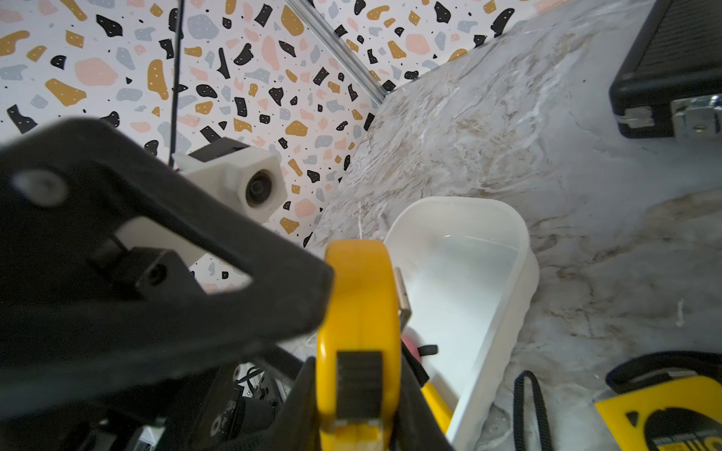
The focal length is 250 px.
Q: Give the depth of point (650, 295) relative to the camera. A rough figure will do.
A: about 0.18m
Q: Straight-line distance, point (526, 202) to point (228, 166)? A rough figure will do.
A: about 0.30m
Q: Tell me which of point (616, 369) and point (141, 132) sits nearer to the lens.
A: point (616, 369)
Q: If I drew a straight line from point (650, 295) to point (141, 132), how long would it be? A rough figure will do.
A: about 0.81m
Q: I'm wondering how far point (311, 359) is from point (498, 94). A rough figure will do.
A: about 0.45m
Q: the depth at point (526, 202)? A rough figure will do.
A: about 0.28m
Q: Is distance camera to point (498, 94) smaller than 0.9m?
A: yes
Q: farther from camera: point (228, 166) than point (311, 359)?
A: yes
